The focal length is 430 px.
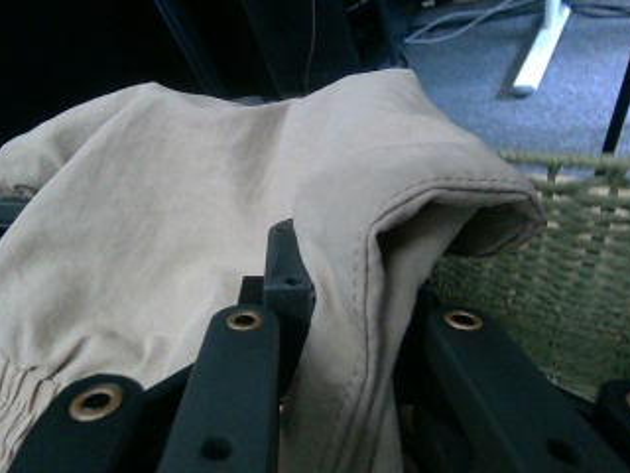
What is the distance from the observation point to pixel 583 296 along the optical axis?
9.07 inches

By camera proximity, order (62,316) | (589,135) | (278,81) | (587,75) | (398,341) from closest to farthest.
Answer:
(398,341)
(62,316)
(589,135)
(587,75)
(278,81)

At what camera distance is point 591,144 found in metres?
1.14

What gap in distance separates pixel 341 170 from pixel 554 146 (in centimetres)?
128.5

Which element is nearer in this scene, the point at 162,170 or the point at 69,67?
the point at 162,170

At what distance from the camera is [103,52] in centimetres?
127.4

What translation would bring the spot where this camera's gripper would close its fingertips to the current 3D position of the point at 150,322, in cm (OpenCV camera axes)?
(-6.2, 2.5, 4.2)

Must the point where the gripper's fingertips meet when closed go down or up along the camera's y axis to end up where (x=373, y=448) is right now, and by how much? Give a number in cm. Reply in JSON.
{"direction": "down", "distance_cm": 2.9}

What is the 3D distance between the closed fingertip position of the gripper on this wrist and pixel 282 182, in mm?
53

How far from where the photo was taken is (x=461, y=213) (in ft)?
0.27

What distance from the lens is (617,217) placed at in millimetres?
188

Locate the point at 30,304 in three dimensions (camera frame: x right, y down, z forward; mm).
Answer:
(-101, 24, 145)

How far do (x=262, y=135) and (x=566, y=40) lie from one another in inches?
66.07

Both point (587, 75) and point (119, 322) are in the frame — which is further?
point (587, 75)

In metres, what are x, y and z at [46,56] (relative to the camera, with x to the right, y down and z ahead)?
(-0.745, -0.500, 1.130)

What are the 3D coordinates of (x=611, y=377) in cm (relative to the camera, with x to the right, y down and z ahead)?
(14.8, 7.1, 22.4)

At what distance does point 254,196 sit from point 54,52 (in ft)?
4.31

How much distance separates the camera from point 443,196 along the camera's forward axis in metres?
0.07

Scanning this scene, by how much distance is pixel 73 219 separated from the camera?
16.0 centimetres

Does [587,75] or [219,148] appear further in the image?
[587,75]

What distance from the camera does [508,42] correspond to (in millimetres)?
1583

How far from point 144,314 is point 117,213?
0.134 feet

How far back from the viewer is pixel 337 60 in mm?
1528

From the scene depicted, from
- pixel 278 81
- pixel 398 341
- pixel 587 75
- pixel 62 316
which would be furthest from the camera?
pixel 278 81

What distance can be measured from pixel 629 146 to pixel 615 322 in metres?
1.10

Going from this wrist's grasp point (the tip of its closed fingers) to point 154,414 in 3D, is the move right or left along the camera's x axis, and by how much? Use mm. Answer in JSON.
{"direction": "left", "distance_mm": 25}

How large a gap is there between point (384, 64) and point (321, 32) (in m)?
0.34
